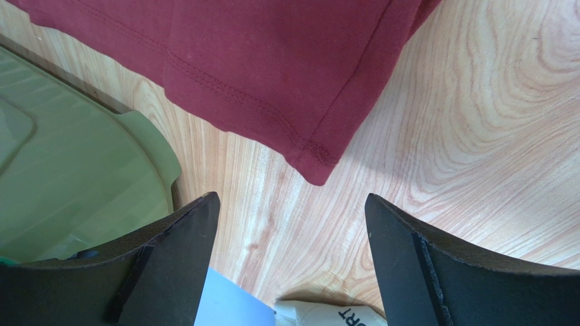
| hand lateral shift for the cloth at (274, 66) | Left by 1 cm |
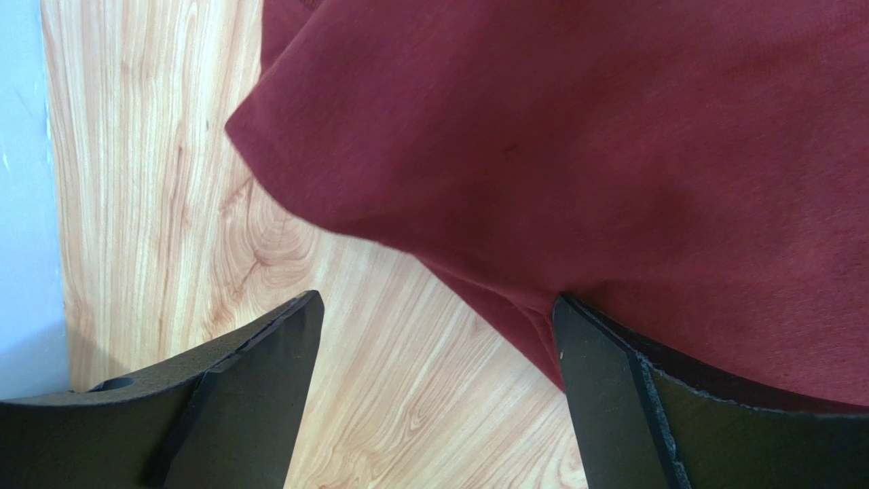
| hand lateral shift for the red cloth at (611, 189) | Right by 4 cm |
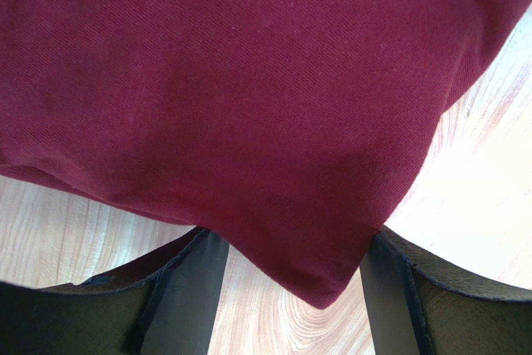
| hand lateral shift for the red cloth at (229, 116) | Left by 2 cm |
